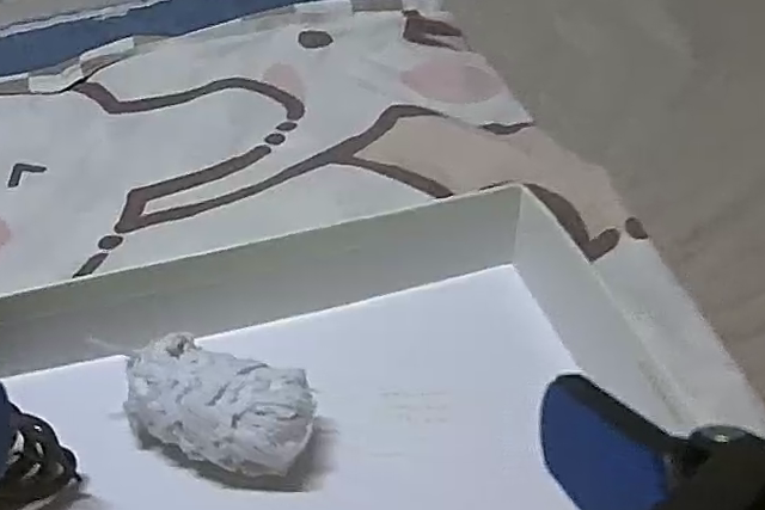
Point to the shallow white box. (216, 280)
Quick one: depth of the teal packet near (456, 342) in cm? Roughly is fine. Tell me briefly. There isn't a teal packet in this view.
